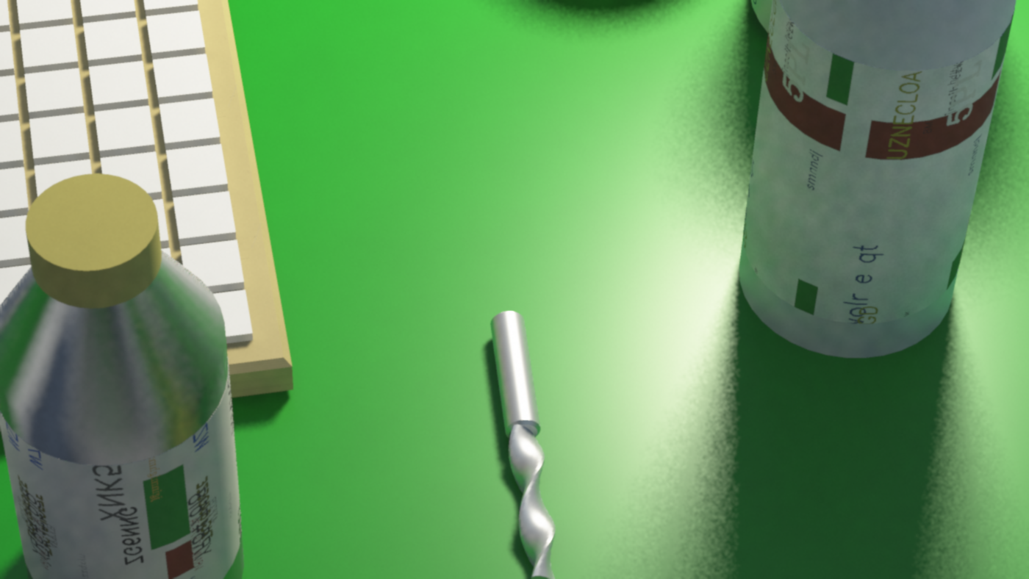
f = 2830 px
**Give me the depth of the bottle at 116,397. Answer in cm. Format: JSON**
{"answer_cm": 65}

**what depth is point 217,407 at
Answer in cm. Format: JSON**
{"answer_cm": 68}

**How far off is the bottle at 116,397 from point 533,572 in cm? Format: JSON**
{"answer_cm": 14}

**Give the depth of point 199,126 relative to the camera. Answer in cm. Format: JSON**
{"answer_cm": 83}

**From the camera, how far is point 1016,188 in cm? Format: JSON**
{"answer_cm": 84}

